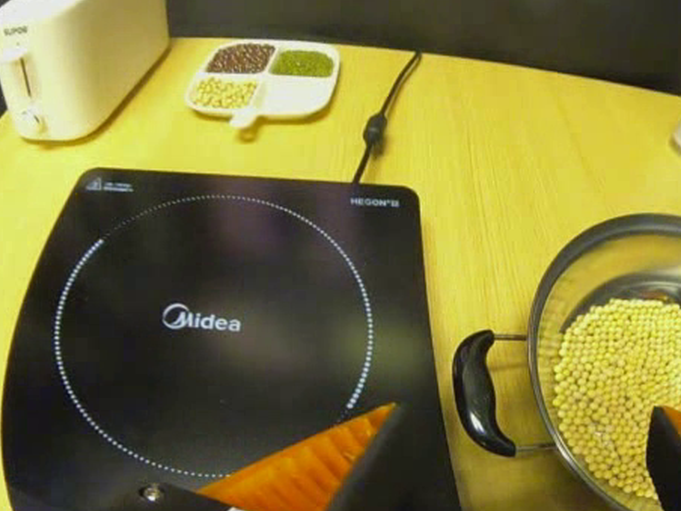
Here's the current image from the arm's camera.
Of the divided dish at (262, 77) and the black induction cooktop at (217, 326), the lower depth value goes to the black induction cooktop.
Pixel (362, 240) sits 31.2 centimeters from the camera.
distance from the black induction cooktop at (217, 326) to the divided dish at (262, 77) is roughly 34.9 centimeters
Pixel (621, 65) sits 52.4 centimeters from the camera.
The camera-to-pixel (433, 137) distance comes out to 46.2 centimeters.
